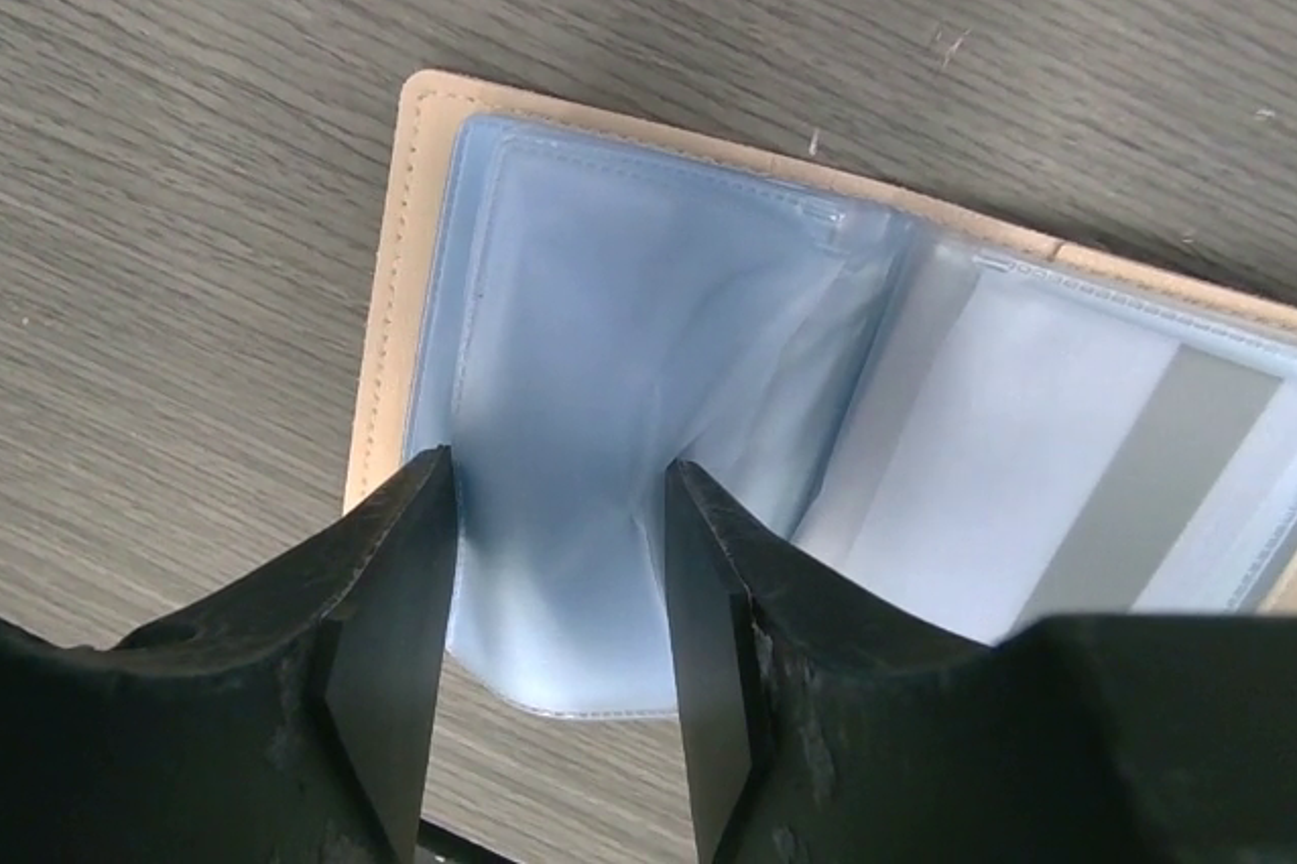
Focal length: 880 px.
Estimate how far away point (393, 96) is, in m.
0.143
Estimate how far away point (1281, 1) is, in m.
0.117
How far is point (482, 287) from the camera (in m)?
0.145
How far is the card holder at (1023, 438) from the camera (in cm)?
14.8
